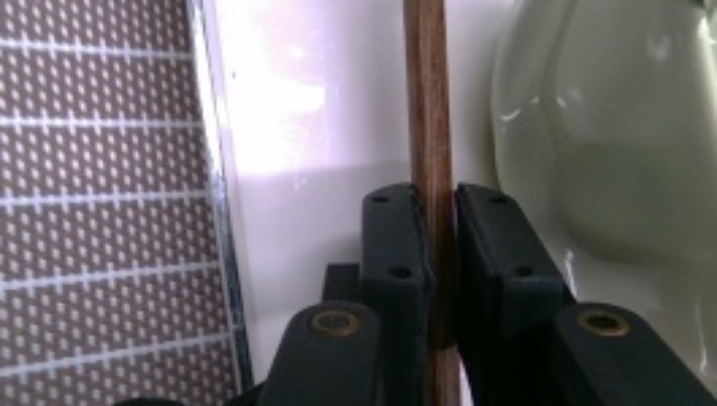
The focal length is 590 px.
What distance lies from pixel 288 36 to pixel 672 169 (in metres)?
0.075

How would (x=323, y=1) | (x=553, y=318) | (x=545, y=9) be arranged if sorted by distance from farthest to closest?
(x=323, y=1), (x=545, y=9), (x=553, y=318)

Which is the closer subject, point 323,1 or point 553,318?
point 553,318

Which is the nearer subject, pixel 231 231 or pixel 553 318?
pixel 553 318

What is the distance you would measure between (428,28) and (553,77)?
2.3 cm

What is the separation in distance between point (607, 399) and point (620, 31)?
0.156 feet

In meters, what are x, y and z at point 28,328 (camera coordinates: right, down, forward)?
(-0.049, 0.019, 0.090)

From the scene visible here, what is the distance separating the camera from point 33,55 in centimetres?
9.8

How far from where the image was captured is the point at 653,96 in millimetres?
71

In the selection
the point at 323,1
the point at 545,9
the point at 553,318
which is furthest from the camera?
the point at 323,1

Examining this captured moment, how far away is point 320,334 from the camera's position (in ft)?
0.234

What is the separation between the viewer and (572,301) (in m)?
0.078

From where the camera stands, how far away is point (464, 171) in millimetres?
125

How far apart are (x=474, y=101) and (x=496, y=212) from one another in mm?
48

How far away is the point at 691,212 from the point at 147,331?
83 millimetres

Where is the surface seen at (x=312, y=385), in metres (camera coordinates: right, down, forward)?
(-0.005, 0.020, 0.062)

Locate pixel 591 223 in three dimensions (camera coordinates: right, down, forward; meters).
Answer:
(0.035, 0.003, 0.087)

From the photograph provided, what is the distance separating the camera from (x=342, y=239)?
0.114m

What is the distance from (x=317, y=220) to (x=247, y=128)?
21 millimetres

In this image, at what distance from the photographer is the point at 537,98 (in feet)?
0.322

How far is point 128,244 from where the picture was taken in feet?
0.324

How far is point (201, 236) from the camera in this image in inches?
4.10

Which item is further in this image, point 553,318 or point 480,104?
point 480,104
